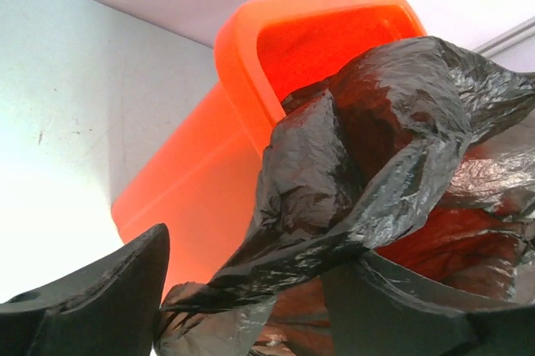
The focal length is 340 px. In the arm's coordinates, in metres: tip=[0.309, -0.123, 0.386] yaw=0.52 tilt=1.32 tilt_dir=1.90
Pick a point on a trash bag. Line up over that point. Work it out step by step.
Trash bag: at (420, 152)
Spot straight below the gripper: (242, 231)
Gap right in the picture ≈ 0.027 m
Gap up in the picture ≈ 0.017 m
Picture right, in the arm's axes = (cos(yaw), sin(yaw)) = (cos(0.52), sin(0.52)) = (0.868, 0.497)
Picture up, in the arm's axes = (-sin(yaw), cos(yaw)) = (-0.497, 0.868)
Move = gap right * picture right + gap up * picture up = 0.027 * (0.868, 0.497) + 0.017 * (-0.497, 0.868) = (0.015, 0.028) m
Goal = tip + move = (0.309, -0.123) + (0.015, 0.028) = (0.324, -0.095) m
Distance to move = sqrt(0.015^2 + 0.028^2) = 0.032 m
Lined up to begin with (within 0.02 m)? 0.032 >= 0.02, so no
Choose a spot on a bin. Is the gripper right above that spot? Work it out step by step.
Bin: at (193, 174)
Spot straight below the gripper: (242, 231)
Gap right in the picture ≈ 0.034 m (measured in the arm's xy plane; from this camera angle, the point appears left of the landing spot)
Gap up in the picture ≈ 0.082 m
Picture right, in the arm's axes = (cos(yaw), sin(yaw)) = (cos(0.52), sin(0.52)) = (0.868, 0.497)
Picture up, in the arm's axes = (-sin(yaw), cos(yaw)) = (-0.497, 0.868)
Move = gap right * picture right + gap up * picture up = 0.034 * (0.868, 0.497) + 0.082 * (-0.497, 0.868) = (-0.011, 0.088) m
Goal = tip + move = (0.309, -0.123) + (-0.011, 0.088) = (0.298, -0.035) m
Distance to move = sqrt((-0.011)^2 + 0.088^2) = 0.089 m
Lined up (within 0.02 m)? 0.089 >= 0.02, so no
